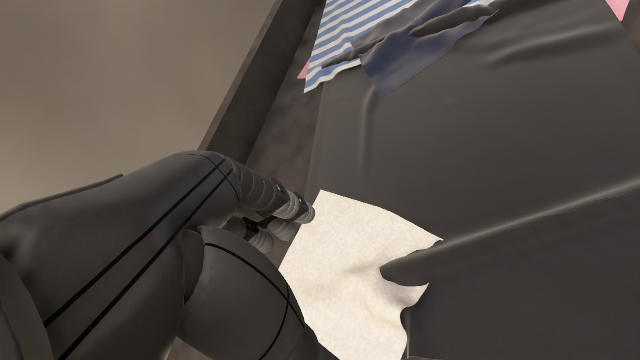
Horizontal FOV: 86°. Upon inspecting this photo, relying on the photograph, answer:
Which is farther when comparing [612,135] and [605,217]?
[612,135]

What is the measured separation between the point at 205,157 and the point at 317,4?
0.801 meters

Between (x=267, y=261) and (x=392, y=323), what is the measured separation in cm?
25.8

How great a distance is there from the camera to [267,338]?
0.256 feet

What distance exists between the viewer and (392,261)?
1.121ft

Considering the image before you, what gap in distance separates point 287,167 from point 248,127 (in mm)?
143

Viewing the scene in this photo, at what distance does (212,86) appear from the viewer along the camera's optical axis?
912 millimetres

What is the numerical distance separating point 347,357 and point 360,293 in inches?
2.39

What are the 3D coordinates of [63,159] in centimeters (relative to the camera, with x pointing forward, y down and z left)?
(66.2, -3.9, 49.2)

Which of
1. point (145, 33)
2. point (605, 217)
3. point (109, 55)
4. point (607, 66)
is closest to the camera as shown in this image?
point (605, 217)

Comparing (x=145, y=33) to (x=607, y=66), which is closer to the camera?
(x=607, y=66)

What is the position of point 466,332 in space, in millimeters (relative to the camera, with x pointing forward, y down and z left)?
(284, 125, -121)

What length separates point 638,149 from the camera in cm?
27.7

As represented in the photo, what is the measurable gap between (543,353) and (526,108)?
23.0 cm

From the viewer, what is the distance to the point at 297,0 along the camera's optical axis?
2.453 feet

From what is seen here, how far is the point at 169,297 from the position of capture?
62 millimetres

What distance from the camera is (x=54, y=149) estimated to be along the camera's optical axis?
652 mm

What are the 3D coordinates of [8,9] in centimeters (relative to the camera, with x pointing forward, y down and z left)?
(60.8, -30.0, 54.9)

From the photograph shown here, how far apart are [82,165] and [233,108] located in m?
0.340

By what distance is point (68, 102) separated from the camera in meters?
0.670

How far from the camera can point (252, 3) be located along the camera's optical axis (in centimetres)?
102.3

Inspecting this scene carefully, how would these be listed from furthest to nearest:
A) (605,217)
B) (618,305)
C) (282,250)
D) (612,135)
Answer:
(282,250), (612,135), (605,217), (618,305)

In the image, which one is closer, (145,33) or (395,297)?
(395,297)
